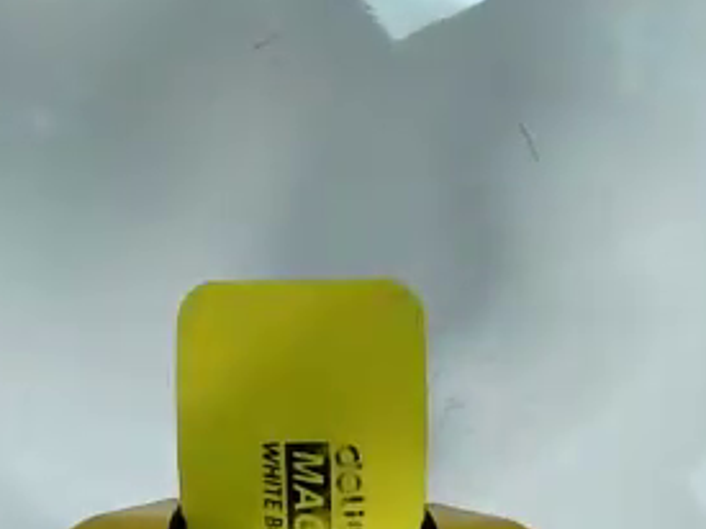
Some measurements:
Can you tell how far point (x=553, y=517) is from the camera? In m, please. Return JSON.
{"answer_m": 0.201}
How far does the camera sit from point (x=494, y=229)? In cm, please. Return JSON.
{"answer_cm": 22.3}
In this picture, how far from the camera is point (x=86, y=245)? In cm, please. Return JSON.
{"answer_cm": 20.3}
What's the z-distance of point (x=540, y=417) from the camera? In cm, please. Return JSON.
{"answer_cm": 20.9}
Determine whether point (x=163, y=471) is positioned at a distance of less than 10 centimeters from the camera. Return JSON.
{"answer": false}
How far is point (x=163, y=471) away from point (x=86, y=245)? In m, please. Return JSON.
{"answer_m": 0.097}
